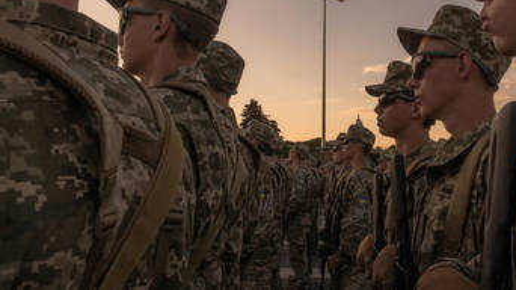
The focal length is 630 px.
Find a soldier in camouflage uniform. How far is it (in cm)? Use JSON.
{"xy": [406, 145], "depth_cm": 189.8}
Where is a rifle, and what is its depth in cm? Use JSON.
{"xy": [379, 215], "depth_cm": 178.2}
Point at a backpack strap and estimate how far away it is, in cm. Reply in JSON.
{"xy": [462, 197], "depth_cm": 116.1}
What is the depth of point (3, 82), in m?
0.661
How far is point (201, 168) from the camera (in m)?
1.114
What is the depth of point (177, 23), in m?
1.274
